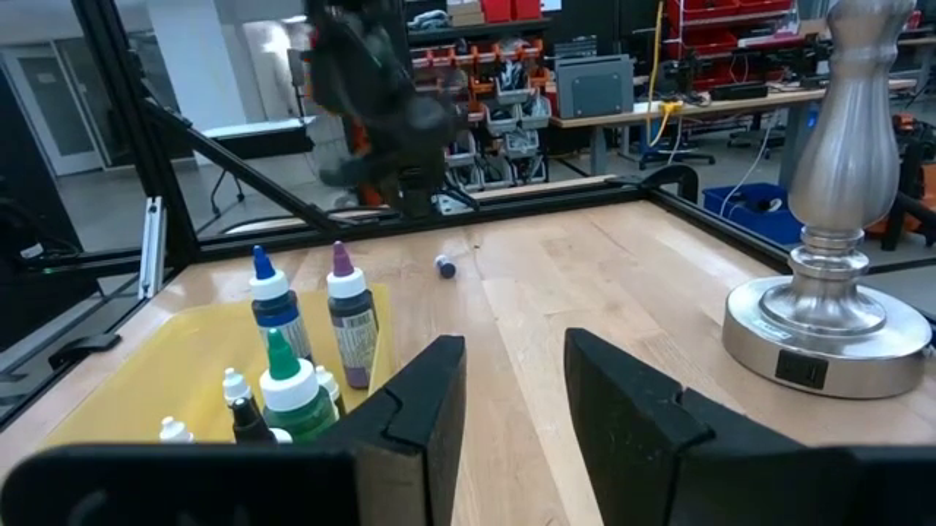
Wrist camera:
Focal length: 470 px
the small bottle at (353, 311) est. width (centimeters): 3.3
the small bottle at (353, 311) major axis length (centimeters): 12.0
